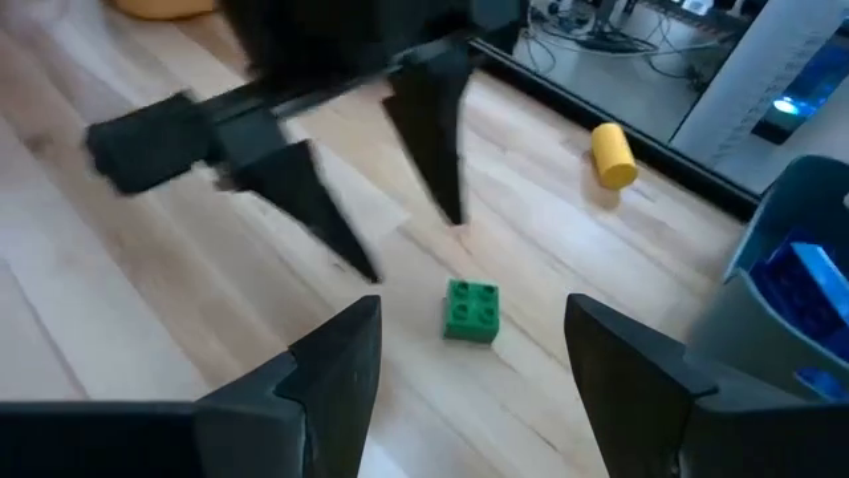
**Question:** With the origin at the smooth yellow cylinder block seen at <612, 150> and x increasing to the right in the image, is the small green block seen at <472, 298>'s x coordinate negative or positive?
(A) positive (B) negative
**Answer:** (B)

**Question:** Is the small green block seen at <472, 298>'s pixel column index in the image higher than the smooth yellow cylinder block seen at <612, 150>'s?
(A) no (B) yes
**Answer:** (A)

